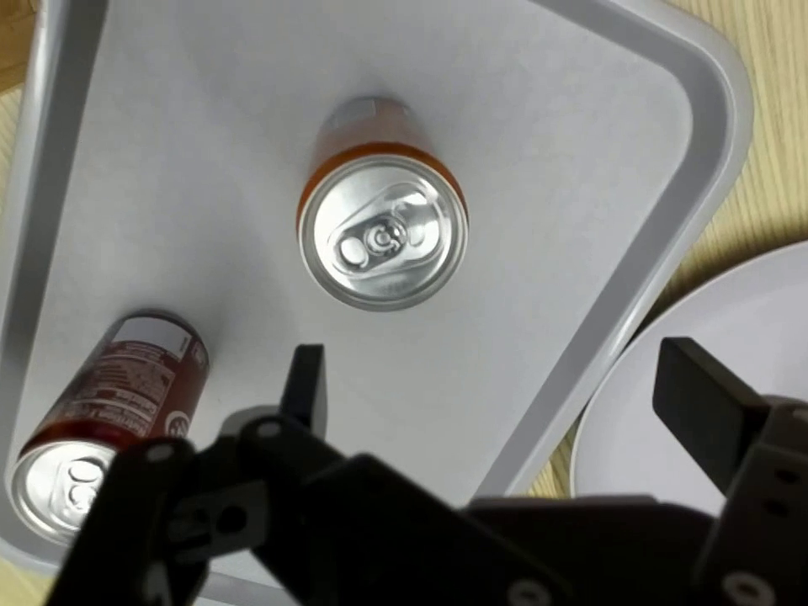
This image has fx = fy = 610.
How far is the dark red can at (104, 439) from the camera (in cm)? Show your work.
Physical size ~ 11.2 cm
Endpoints: (35, 532), (189, 326)
Apparent size = sqrt((189 - 35)**2 + (532 - 326)**2) = 257 px
Depth = focal length * physical size / apparent size = 610 * 11.2 / 257 = 26.6 cm
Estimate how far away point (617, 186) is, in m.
0.299
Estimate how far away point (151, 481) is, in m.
0.098
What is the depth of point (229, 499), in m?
0.103
